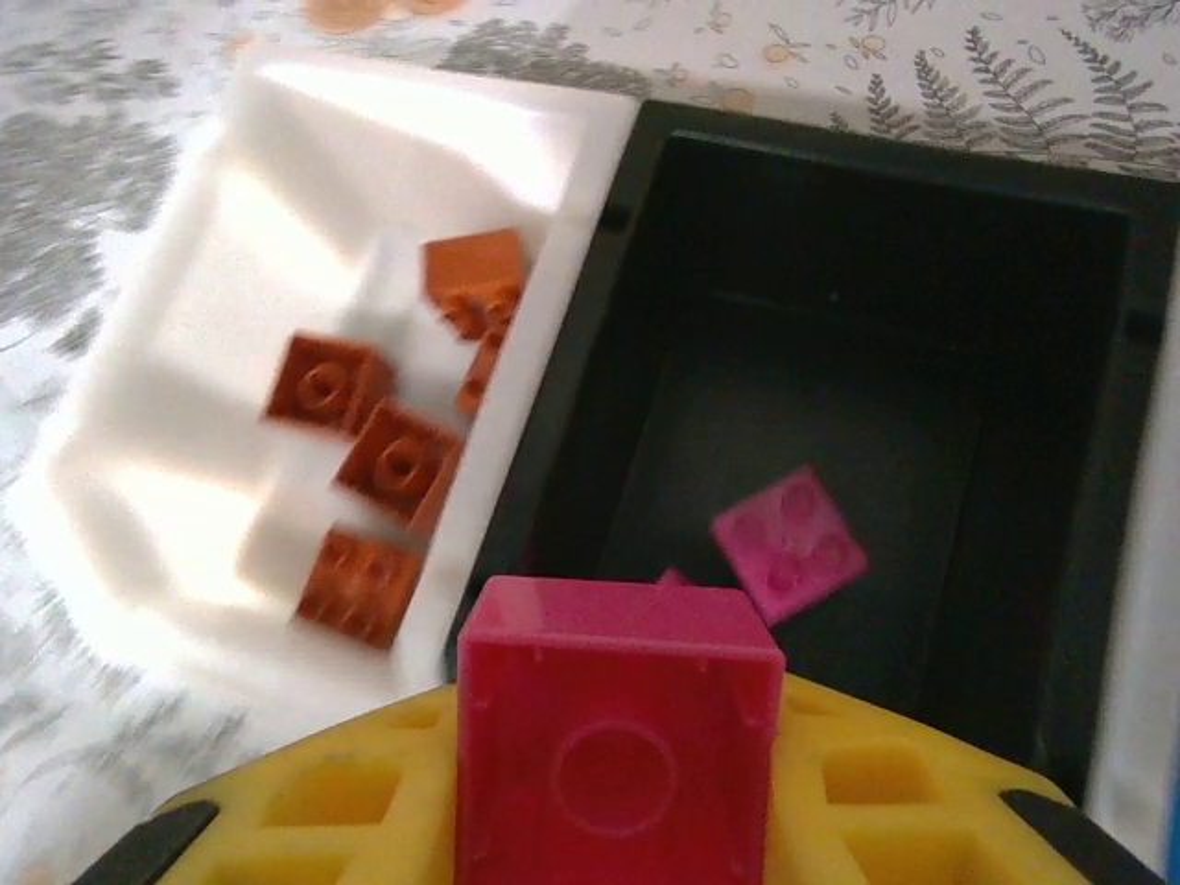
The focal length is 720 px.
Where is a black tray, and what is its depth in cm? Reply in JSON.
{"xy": [928, 323], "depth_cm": 21.3}
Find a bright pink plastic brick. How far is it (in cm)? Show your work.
Pixel: (620, 701)
Edge pixels: (460, 730), (773, 736)
Size in the image = √((773 − 460)² + (736 − 730)²) = 313 px
Physical size ≈ 2.9 cm
Distance = focal length × physical size ÷ size in the image = 720 × 2.9 ÷ 313 = 6.7 cm
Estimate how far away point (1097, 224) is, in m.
0.152
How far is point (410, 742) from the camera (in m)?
0.073
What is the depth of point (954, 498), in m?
0.210
